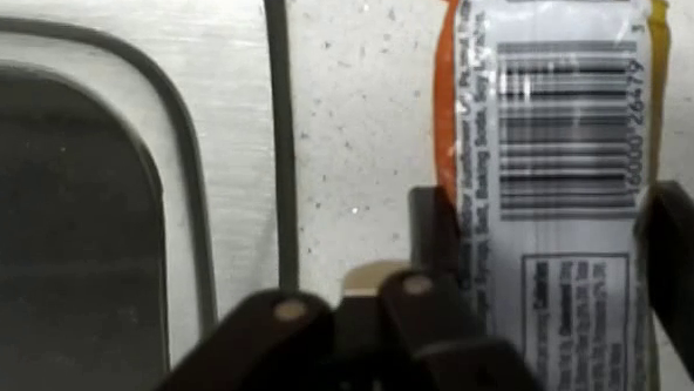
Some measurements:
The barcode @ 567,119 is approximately 26mm in width.
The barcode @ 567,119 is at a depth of 160mm.
